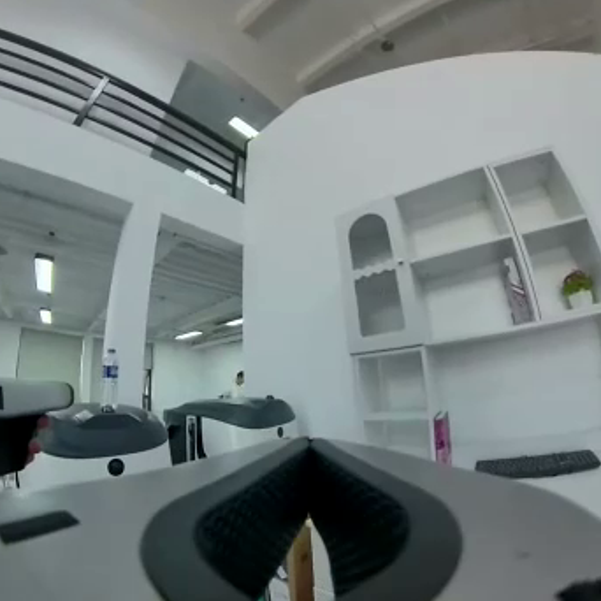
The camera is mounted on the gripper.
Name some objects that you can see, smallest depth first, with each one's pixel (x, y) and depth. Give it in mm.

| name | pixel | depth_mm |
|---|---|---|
| pink box | [441, 420] | 824 |
| clear plastic bottle | [109, 362] | 894 |
| white shelf | [459, 259] | 976 |
| white shelf | [378, 297] | 1058 |
| white shelf | [456, 301] | 1109 |
| white shelf | [412, 436] | 1123 |
| white shelf | [463, 209] | 1142 |
| white shelf | [369, 245] | 1170 |

